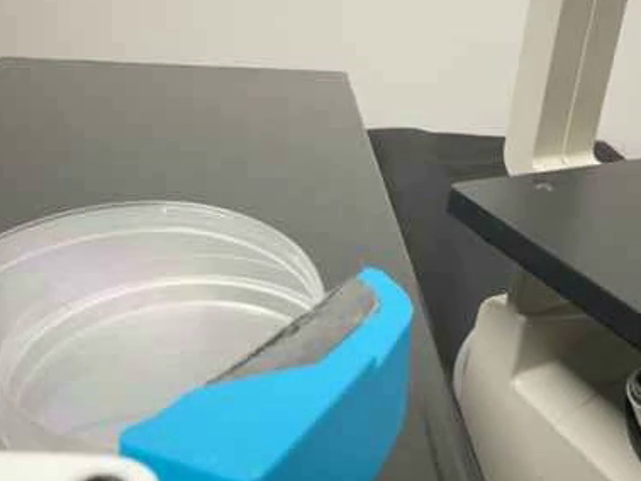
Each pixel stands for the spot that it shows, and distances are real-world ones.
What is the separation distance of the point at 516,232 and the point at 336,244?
0.074m

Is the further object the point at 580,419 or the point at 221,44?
the point at 221,44

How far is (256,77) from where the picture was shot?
535 mm

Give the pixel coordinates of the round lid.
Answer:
[107, 256]

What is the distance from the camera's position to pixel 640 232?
0.263 meters

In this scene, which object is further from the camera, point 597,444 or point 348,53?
point 348,53

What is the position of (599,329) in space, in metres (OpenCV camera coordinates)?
(0.126, 0.040, 0.329)

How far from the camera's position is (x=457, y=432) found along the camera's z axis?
0.649 feet

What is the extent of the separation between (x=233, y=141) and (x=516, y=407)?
0.202 metres

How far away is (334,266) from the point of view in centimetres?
28.1

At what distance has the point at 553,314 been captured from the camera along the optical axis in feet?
1.062

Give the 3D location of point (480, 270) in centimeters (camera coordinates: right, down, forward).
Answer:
(13.1, 2.4, 59.4)

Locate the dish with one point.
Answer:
(124,397)

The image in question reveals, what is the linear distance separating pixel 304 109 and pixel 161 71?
125 millimetres

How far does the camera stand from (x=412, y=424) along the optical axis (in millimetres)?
200

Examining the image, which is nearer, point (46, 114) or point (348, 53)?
point (46, 114)

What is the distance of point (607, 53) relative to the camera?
0.341 metres

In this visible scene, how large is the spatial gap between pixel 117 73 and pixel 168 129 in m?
0.129

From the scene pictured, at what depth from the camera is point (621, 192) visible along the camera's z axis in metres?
0.298
